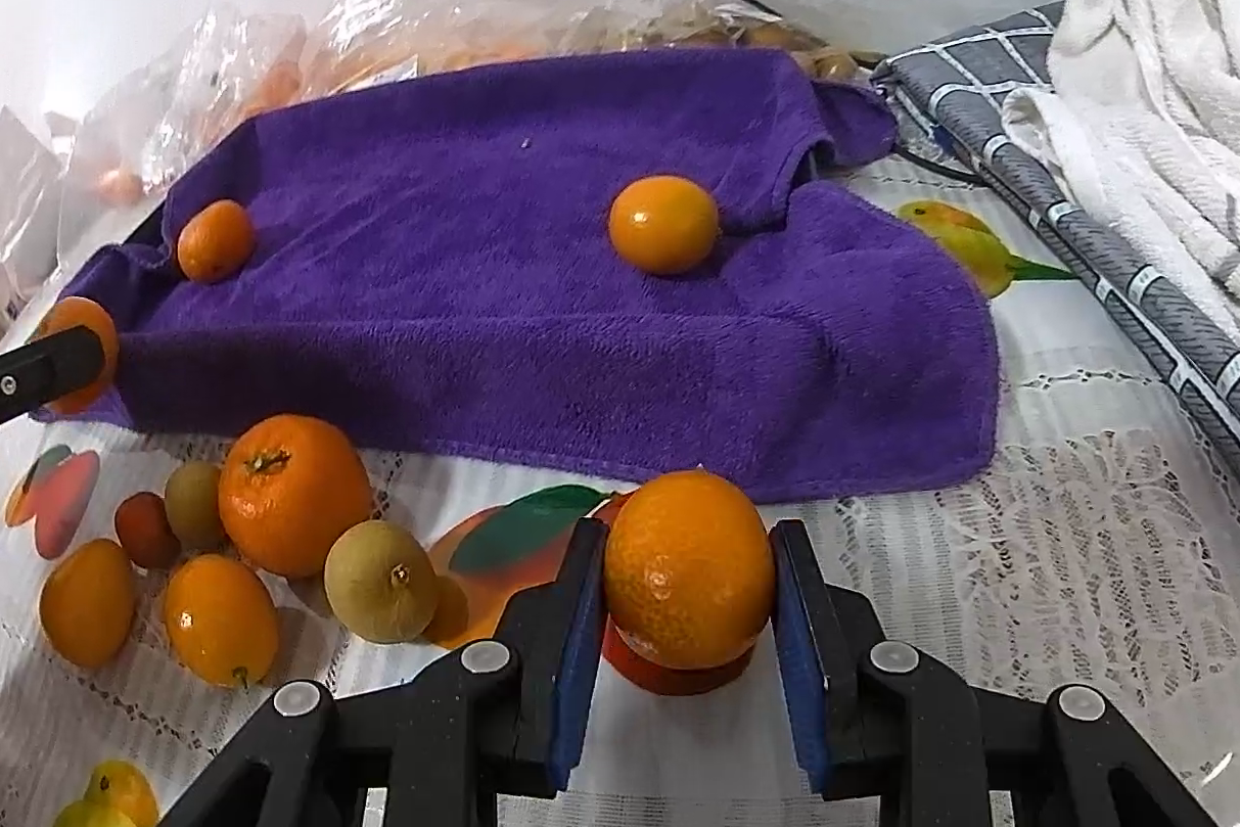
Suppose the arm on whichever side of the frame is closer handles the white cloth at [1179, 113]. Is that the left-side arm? No
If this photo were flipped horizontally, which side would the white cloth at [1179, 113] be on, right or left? Left
